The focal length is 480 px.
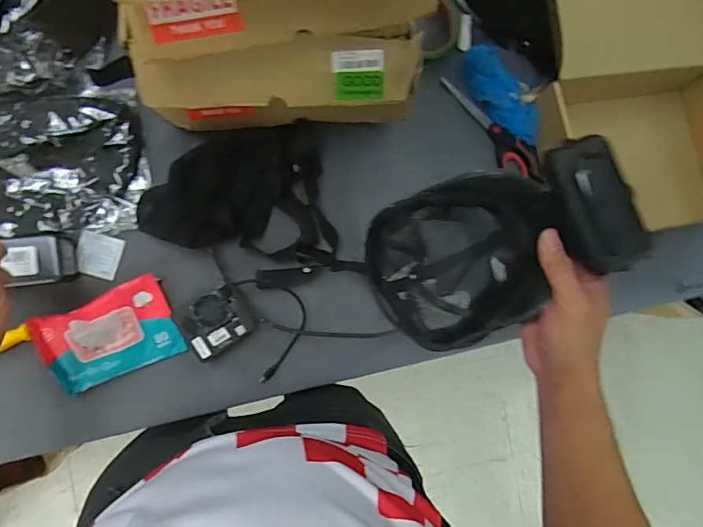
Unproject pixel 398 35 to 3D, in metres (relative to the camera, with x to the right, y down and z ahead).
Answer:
(0.044, -0.218, 0.462)

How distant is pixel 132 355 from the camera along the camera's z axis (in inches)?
22.47

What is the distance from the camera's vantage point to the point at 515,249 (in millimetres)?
438

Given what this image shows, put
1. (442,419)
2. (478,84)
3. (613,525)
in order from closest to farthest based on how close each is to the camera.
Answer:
(613,525), (478,84), (442,419)

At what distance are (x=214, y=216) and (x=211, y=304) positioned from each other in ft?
0.334

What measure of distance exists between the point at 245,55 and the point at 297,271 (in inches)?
10.22

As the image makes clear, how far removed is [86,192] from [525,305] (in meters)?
0.499

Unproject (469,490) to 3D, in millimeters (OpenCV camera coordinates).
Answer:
(347, 666, 1419)

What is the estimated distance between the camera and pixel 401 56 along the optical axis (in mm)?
473

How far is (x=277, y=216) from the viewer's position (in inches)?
23.98

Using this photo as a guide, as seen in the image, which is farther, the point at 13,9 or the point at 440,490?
the point at 440,490

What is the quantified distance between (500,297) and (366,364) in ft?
0.762

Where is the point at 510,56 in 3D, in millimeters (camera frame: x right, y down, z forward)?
(218, -284, 662)

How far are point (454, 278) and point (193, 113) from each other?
376mm

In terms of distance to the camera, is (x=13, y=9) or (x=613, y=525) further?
(x=13, y=9)

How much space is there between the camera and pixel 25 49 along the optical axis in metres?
0.519

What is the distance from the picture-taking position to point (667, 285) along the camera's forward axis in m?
0.713

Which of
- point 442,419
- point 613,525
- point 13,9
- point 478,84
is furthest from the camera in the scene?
point 442,419

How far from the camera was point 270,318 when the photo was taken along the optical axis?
59.9cm

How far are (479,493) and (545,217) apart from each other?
1247 mm

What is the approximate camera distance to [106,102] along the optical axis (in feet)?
1.900

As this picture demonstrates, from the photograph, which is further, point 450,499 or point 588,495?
point 450,499

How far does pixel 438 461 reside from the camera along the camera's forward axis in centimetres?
144.0
